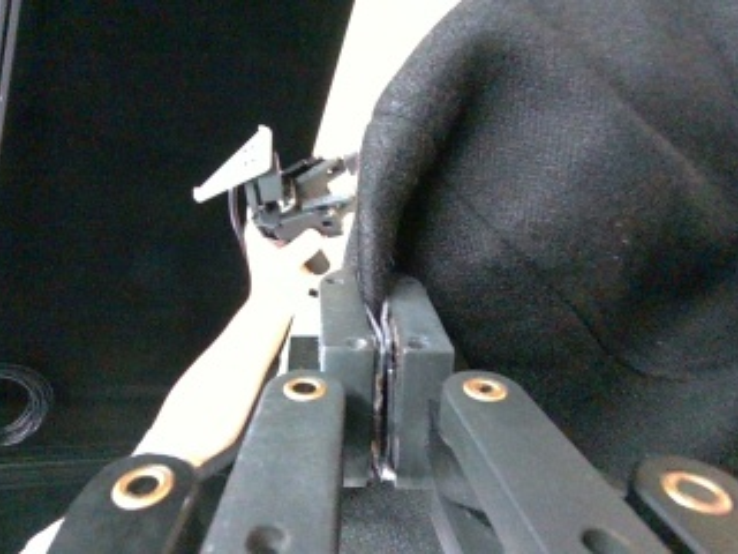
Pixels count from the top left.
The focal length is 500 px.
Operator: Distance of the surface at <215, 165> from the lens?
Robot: 48.8 inches.
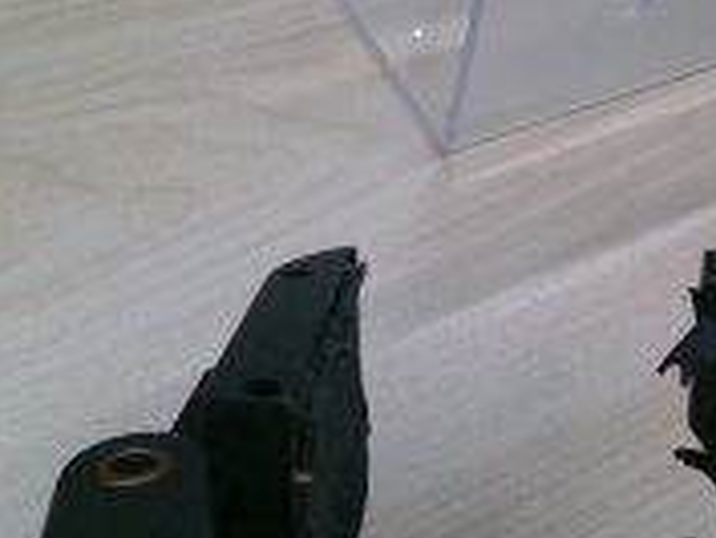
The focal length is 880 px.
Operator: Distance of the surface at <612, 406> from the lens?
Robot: 6.0 inches.
